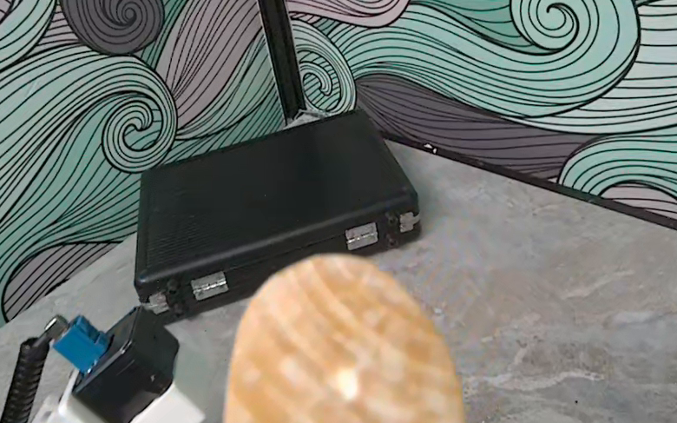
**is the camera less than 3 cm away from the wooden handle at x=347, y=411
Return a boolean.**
False

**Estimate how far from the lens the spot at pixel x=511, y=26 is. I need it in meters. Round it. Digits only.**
0.66

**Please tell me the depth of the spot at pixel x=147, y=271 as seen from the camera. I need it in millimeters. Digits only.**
599

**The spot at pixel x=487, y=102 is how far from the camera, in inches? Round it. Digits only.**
29

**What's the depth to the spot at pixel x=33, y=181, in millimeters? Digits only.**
701

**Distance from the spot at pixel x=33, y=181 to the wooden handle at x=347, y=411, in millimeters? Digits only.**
729

